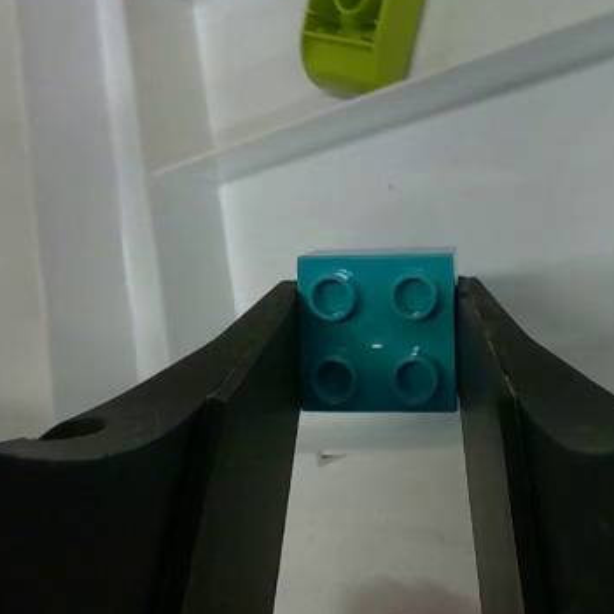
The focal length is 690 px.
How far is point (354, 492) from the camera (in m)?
0.248
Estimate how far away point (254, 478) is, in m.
0.096
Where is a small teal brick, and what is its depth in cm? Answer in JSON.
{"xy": [376, 319], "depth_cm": 13.4}
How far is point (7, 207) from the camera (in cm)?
37.0
